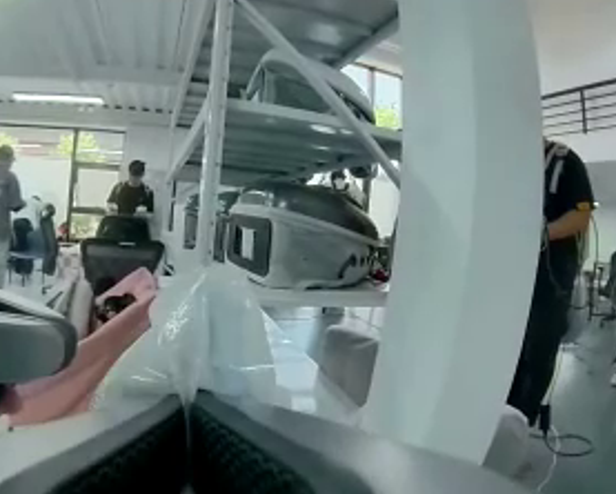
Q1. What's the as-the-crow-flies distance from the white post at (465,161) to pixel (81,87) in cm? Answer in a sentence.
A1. The real-world distance between the white post at (465,161) and pixel (81,87) is approximately 396.2 centimeters.

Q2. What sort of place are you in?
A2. A bright indoor workshop or lab

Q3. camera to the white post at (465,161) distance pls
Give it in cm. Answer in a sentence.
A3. The photo places the white post at (465,161) at a depth of 62.8 centimeters.

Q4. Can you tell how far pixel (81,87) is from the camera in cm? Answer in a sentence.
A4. Pixel (81,87) sits 293.2 centimeters from the camera.

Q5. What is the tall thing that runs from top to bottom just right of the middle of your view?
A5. A thick white pillar

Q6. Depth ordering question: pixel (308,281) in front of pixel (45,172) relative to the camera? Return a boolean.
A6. true

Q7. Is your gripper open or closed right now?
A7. It looks closed, with the two dark jaws meeting at the bottom of the view.

